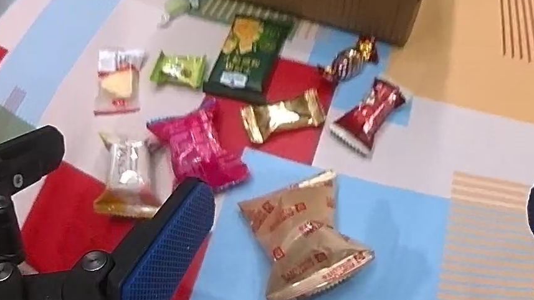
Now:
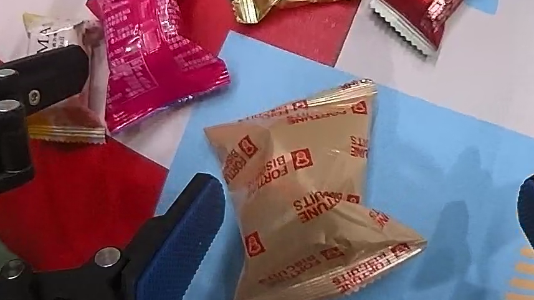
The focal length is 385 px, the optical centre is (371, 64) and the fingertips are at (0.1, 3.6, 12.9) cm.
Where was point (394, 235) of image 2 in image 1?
[354, 246]
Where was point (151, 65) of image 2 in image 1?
[204, 166]
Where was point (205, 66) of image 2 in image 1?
[236, 166]
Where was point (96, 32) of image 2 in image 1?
[155, 146]
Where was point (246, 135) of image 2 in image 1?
[266, 201]
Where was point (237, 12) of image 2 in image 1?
[249, 135]
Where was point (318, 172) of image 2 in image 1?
[309, 213]
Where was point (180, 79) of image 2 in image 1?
[222, 174]
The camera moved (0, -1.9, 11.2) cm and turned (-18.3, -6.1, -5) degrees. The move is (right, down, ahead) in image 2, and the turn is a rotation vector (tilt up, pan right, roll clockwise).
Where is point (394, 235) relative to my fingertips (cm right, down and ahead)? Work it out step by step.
Match in image 1: (354, 246)
Lens distortion: too large to triangulate
Depth by eye ~ 11.3 cm
Right of the camera ~ 0.7 cm
Down from the camera ~ 5.4 cm
From the fingertips = (right, down, depth) - fingertips = (0.7, 5.4, 11.3) - (0.1, 3.6, 12.9) = (0.6, 1.8, -1.6) cm
Between the fingers? maybe
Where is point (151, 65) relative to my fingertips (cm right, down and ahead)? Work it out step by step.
Match in image 1: (204, 166)
Lens distortion: significant, but it mostly cancels in the depth
Without the rotation = (204, 166) rotated by (18.3, 6.1, 5) degrees = (252, 27)
Shift in x = 252 - 151 = 101 px
Pixels from centre = 252 - 371 = -119 px
Depth = (focal length * move right - pixels from centre * move ahead) / shift = (385 * 0 - (-119) * 11.2) / 101 = (0 - (-1332.8)) / 101 = 1332.8 / 101 = 13.2 cm
Right of the camera ~ -8.6 cm
Down from the camera ~ 0.0 cm
From the fingertips = (right, down, depth) - fingertips = (-8.6, 0.0, 13.2) - (0.1, 3.6, 12.9) = (-8.7, -3.6, 0.3) cm
Between the fingers? no
